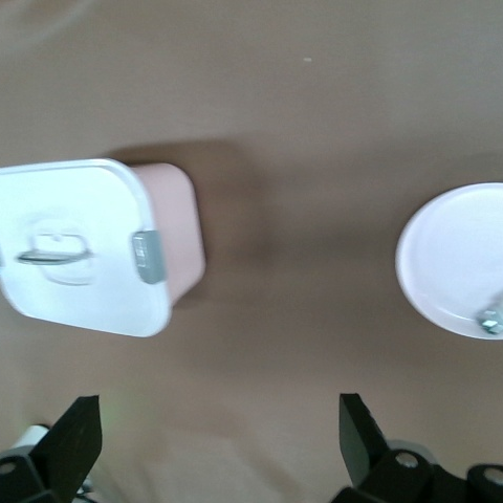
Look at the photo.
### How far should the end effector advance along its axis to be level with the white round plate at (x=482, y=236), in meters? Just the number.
0.289

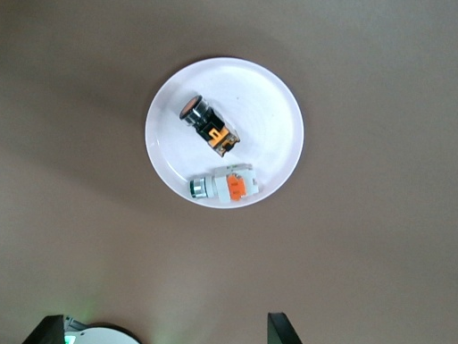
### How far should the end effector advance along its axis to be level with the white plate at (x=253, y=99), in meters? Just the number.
0.243

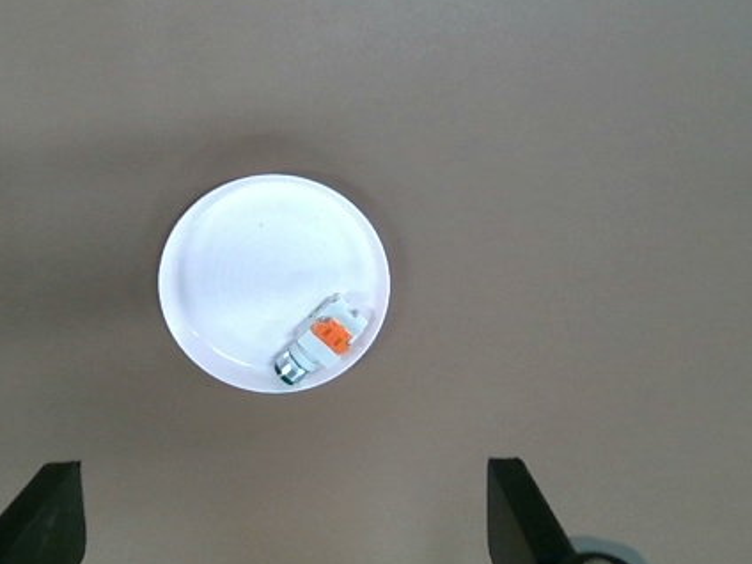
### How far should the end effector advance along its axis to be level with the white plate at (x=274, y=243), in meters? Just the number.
0.392

